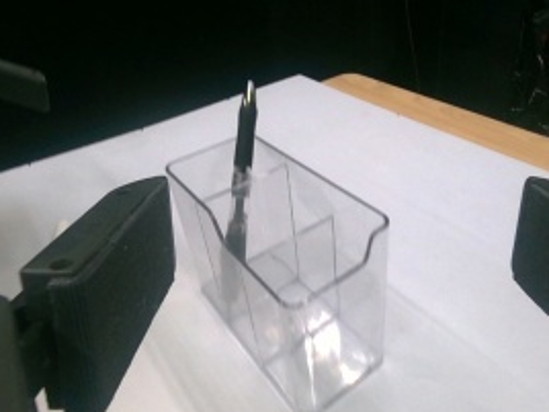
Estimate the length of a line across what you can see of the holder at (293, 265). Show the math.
Physical span: about 16.3 cm
Edges: (206, 148), (380, 363)
Apparent span = sqrt((380 - 206)^2 + (363 - 148)^2) = 277 px
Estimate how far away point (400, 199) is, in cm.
39.0
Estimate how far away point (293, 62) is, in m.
1.308
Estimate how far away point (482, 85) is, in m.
1.590
